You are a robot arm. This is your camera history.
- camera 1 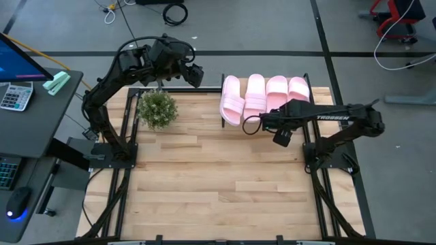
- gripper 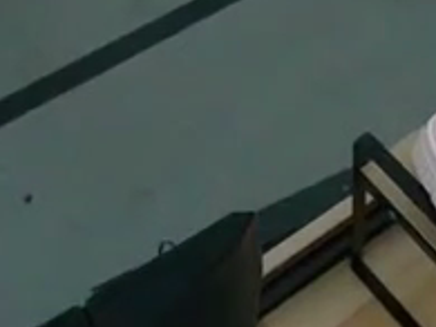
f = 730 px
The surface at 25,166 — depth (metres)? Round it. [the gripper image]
1.7
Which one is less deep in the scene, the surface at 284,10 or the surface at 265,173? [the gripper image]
surface at 265,173
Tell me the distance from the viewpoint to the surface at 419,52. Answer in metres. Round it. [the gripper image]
1.7
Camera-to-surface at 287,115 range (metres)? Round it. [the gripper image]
1.7
